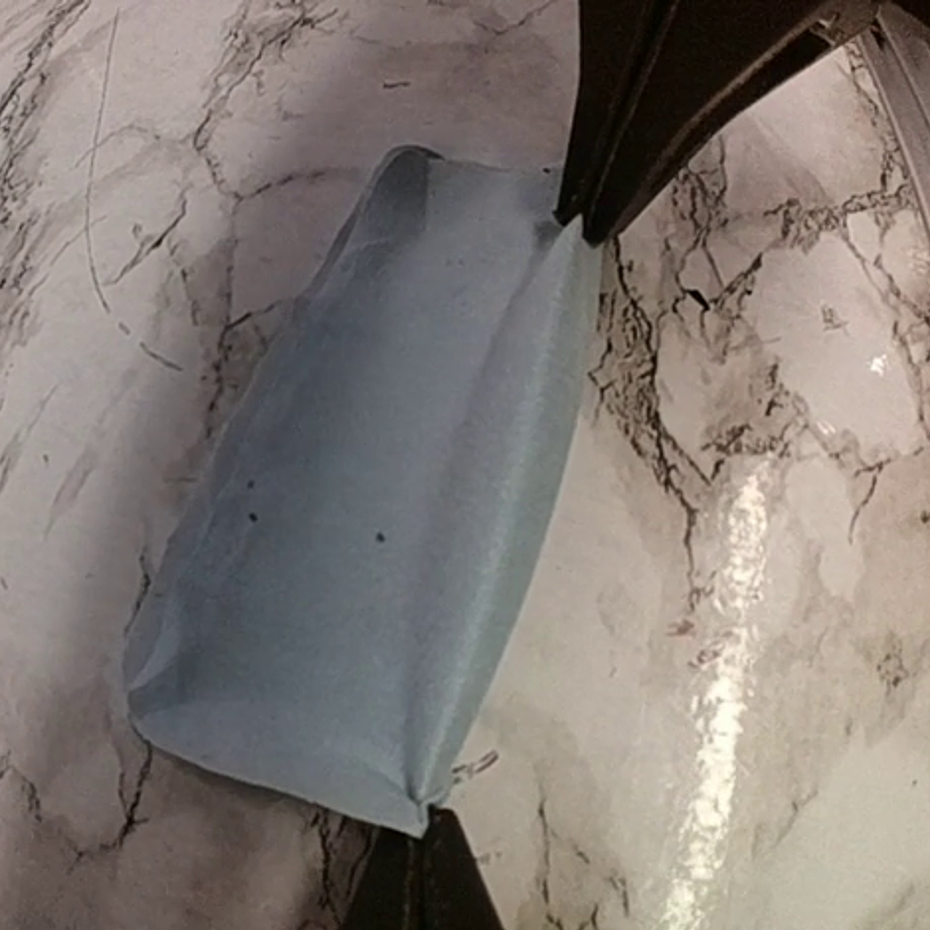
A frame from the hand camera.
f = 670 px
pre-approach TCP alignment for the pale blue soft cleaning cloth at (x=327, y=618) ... 1.6 cm to the left, 2.2 cm up.
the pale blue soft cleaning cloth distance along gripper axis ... 2.8 cm.
